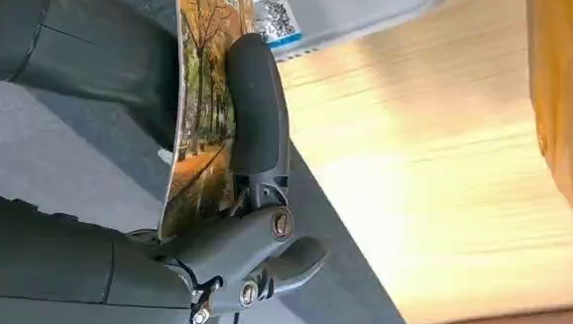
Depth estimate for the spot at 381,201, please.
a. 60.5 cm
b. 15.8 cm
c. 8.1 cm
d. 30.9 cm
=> d
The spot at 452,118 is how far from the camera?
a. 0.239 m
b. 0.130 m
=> a
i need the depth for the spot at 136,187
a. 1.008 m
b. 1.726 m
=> b
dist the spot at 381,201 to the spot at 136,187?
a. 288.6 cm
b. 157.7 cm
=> b
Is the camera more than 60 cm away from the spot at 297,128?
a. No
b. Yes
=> a
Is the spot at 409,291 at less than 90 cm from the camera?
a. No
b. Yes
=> b
